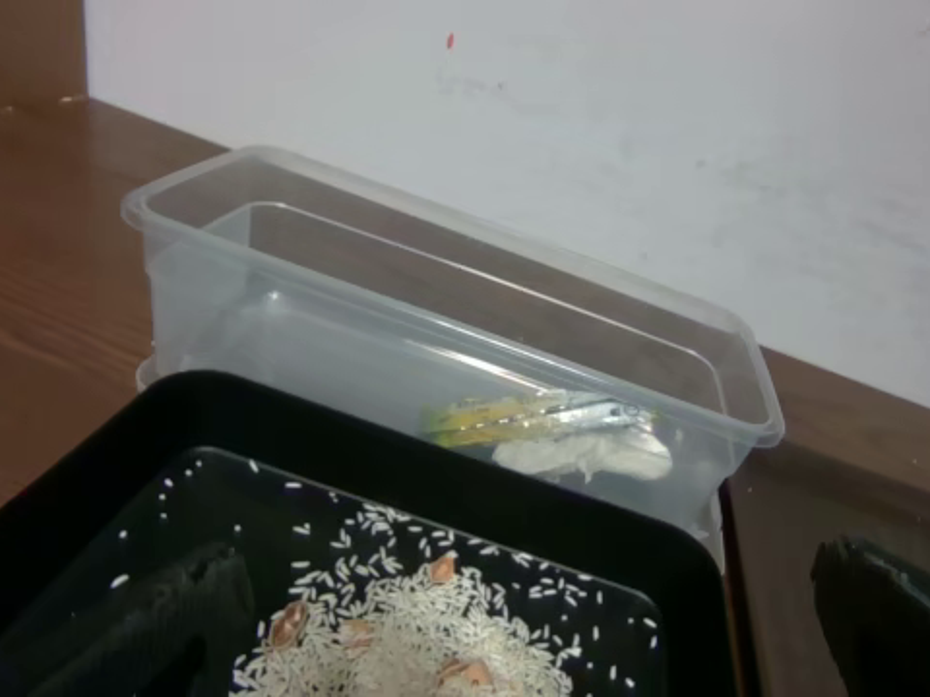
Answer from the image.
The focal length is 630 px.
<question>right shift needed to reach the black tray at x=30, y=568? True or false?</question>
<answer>False.</answer>
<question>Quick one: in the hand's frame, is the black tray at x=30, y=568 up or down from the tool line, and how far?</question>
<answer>90 millimeters down.</answer>
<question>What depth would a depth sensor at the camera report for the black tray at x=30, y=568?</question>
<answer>215 millimeters.</answer>
